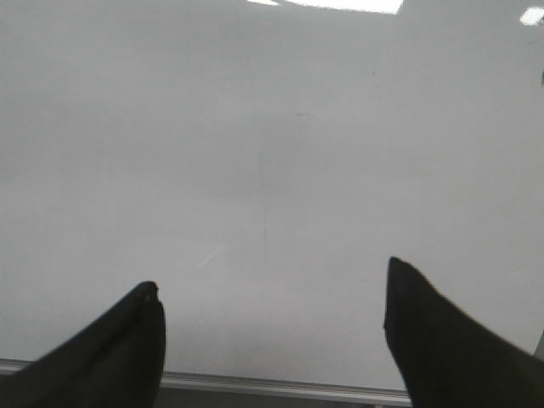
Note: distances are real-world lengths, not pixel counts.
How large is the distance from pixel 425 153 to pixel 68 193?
26.6 centimetres

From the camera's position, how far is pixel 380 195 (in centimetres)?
31.3

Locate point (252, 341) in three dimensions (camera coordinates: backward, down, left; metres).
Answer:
(-0.374, 0.131, 0.015)

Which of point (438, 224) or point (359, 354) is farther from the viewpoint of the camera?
point (359, 354)

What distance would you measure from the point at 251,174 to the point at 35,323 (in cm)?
24.0

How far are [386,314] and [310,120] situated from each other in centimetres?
19.2

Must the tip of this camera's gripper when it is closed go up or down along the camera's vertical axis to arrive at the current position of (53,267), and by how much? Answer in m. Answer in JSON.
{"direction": "down", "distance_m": 0.028}

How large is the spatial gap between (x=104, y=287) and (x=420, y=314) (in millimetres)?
318

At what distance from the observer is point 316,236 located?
329 millimetres

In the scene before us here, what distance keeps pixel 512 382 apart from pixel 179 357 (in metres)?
0.361

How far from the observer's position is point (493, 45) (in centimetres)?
26.8

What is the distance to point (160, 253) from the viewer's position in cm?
34.0

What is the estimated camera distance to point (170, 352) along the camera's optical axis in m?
0.382

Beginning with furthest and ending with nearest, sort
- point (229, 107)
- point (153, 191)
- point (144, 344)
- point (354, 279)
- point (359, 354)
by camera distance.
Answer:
point (359, 354), point (354, 279), point (153, 191), point (229, 107), point (144, 344)

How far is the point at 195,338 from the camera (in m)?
0.375

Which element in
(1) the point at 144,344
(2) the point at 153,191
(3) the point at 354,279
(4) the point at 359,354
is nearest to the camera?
(1) the point at 144,344

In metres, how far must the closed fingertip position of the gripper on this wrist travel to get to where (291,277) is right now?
0.232

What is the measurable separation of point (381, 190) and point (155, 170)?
0.168 metres

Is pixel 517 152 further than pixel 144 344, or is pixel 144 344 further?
pixel 517 152

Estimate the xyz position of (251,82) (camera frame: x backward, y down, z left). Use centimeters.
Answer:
(-28.2, -7.5, 1.2)

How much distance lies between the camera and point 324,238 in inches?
12.95

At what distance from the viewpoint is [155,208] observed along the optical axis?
1.061 feet

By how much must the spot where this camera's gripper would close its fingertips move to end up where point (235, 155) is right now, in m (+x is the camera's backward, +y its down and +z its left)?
(-0.188, -0.060, 0.027)

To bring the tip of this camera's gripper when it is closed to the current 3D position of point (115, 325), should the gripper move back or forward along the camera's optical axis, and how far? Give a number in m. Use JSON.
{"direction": "back", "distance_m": 0.029}

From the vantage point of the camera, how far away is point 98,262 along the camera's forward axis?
345 millimetres

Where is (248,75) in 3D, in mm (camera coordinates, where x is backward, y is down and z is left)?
(-280, -80, 14)

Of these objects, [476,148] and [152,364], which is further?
[476,148]
